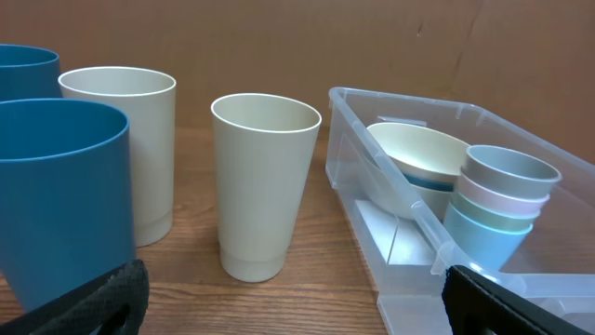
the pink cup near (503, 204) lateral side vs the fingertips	right
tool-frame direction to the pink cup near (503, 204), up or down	down
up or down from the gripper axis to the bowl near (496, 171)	down
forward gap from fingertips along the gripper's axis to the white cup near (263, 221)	0.14 metres
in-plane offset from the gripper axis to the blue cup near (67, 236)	left 0.14 metres, then down 0.04 metres
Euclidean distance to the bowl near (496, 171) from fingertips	0.24 metres
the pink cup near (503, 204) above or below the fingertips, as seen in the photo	above
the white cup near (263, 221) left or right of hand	left
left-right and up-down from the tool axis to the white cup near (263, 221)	left 0.03 metres, then down 0.08 metres
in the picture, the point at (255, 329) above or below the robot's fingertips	below
